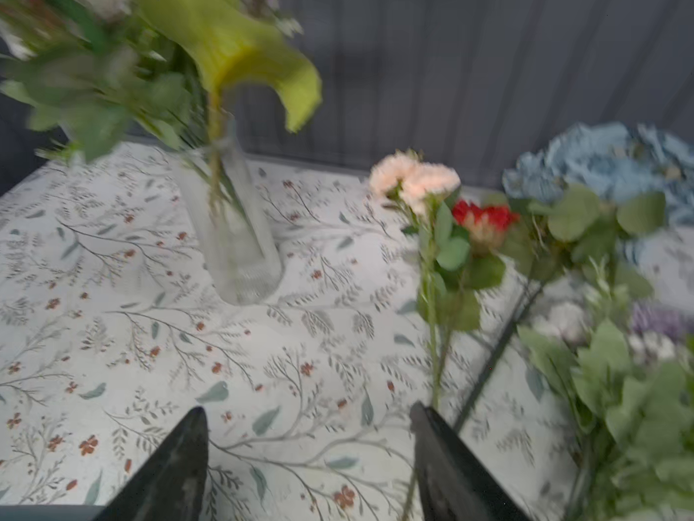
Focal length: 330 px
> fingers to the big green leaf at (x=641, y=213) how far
0.39 metres.
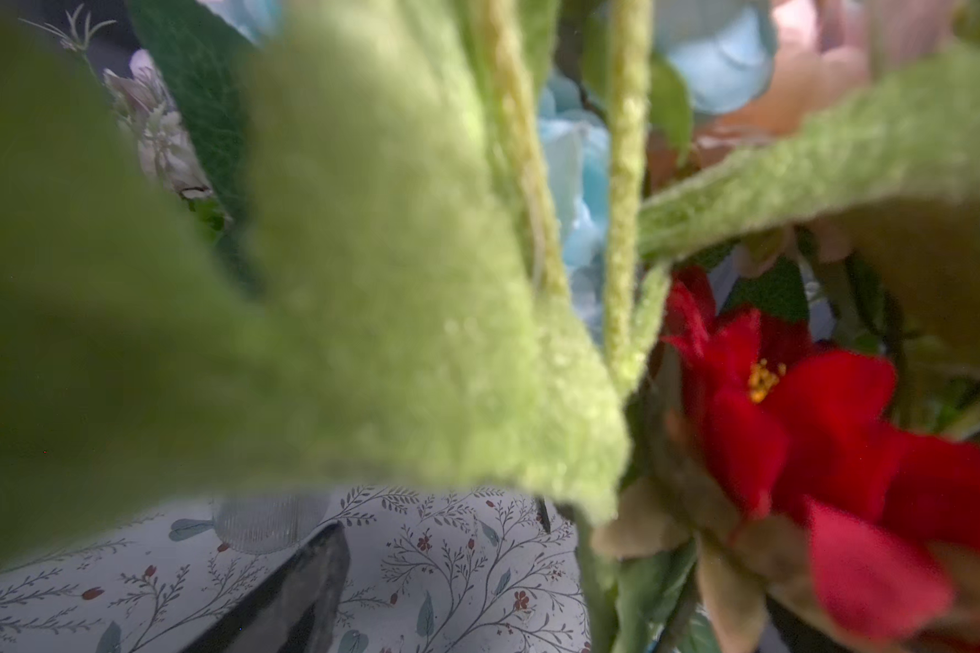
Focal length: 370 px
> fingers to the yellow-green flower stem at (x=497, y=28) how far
0.10 metres.
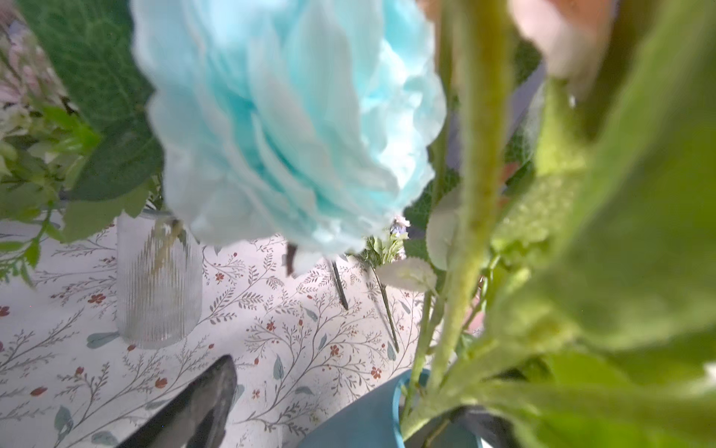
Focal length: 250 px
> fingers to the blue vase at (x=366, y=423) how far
0.12 metres.
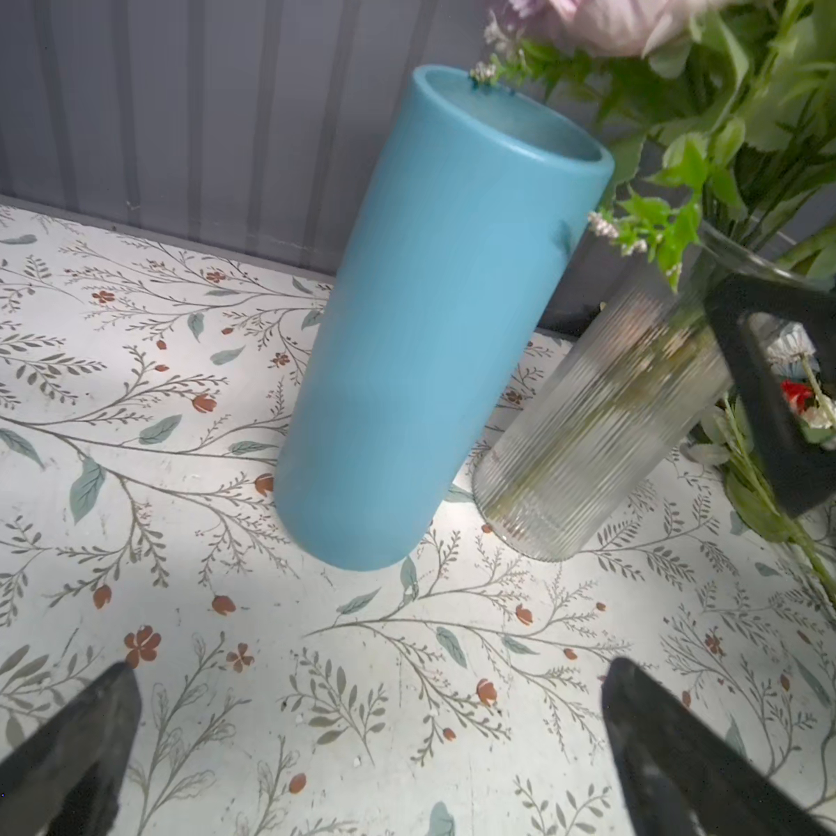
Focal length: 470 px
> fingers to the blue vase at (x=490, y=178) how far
0.13 metres.
